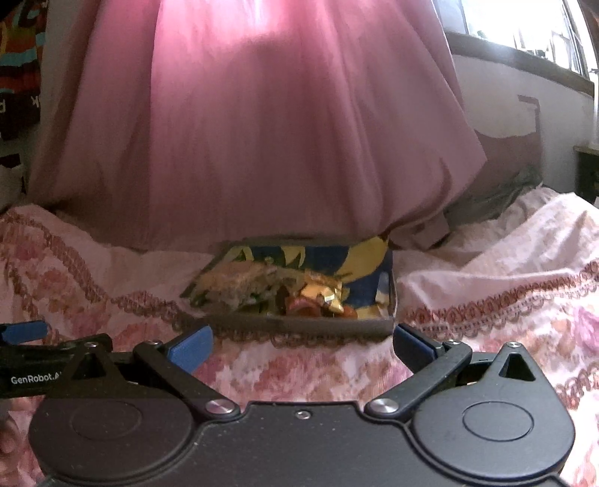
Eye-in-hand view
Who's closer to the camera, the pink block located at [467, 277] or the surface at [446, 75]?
not in view
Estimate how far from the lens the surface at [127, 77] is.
59.9 centimeters
